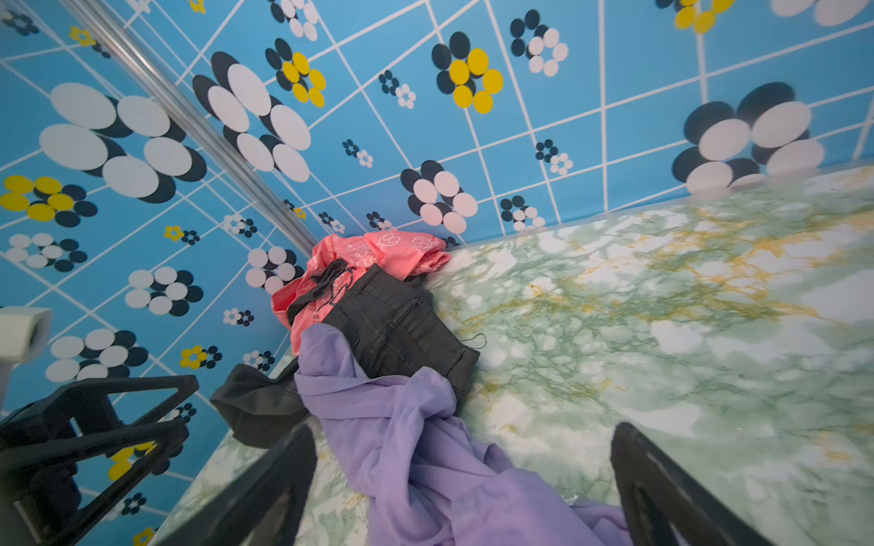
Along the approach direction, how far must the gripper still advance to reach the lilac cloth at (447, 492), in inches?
4.2

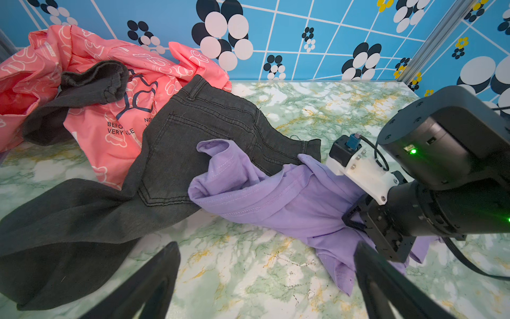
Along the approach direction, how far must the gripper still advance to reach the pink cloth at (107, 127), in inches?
8.6

